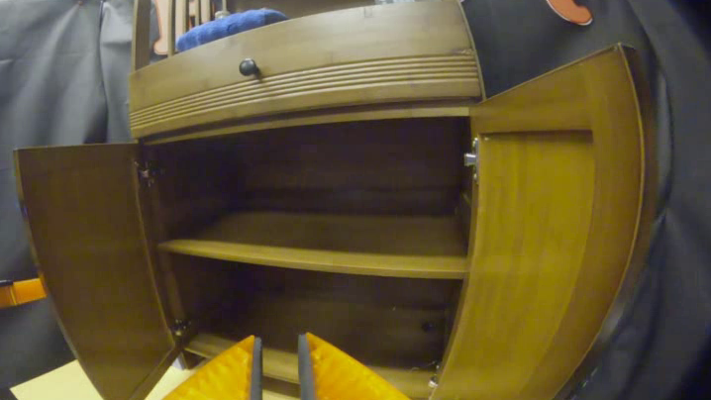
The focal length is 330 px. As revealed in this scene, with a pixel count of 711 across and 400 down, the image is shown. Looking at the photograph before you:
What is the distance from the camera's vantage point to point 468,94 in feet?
1.00

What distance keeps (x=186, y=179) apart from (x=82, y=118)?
428 millimetres

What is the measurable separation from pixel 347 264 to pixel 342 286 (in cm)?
31.0

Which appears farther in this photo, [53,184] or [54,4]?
[54,4]

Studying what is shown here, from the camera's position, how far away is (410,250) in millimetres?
504

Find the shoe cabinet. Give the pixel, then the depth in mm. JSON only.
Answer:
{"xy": [309, 71], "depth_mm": 334}

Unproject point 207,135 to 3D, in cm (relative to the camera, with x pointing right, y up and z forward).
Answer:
(-20.0, 10.5, 39.5)

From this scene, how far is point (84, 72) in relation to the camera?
57.2 cm

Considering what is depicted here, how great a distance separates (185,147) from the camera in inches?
20.65

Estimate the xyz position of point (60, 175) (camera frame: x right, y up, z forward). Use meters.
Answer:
(-0.371, 0.040, 0.276)

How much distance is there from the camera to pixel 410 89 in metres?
0.32

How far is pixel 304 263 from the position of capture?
1.552 ft

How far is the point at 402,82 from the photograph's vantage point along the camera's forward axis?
31.8 centimetres

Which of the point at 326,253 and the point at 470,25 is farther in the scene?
the point at 470,25

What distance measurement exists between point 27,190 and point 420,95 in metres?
0.47

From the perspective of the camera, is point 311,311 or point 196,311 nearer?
point 196,311

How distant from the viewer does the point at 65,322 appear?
25.9 centimetres

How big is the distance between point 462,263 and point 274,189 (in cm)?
45.9
